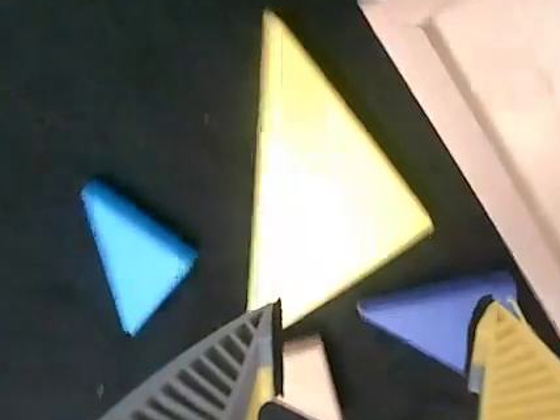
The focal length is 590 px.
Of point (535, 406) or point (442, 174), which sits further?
point (442, 174)

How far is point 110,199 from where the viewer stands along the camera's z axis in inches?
6.43

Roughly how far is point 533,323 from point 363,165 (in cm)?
7.9

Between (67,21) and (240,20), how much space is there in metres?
0.040

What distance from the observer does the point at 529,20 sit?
0.140 meters

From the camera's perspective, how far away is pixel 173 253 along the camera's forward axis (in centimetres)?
16.4

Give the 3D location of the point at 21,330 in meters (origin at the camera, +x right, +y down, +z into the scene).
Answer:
(-0.079, 0.037, 0.187)

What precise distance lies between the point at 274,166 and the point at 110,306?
68 millimetres

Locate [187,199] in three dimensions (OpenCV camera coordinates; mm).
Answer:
(-25, -3, 164)

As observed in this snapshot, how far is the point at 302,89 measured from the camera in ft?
0.491

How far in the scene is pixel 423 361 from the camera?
188 millimetres

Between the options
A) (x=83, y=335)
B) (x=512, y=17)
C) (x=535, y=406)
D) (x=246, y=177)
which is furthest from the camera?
(x=83, y=335)

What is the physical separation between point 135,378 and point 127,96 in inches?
3.68

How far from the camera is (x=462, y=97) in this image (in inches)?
5.89

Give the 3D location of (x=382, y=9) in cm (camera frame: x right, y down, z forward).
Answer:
(2.4, -4.7, 14.1)

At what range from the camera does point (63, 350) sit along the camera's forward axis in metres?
0.189

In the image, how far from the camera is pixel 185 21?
14.3 cm

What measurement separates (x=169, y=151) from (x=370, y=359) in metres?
0.091

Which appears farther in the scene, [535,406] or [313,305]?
[313,305]

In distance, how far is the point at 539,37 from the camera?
0.142 m

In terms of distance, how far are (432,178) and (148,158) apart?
7.6cm

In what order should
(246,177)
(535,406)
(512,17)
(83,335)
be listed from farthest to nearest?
1. (83,335)
2. (246,177)
3. (512,17)
4. (535,406)
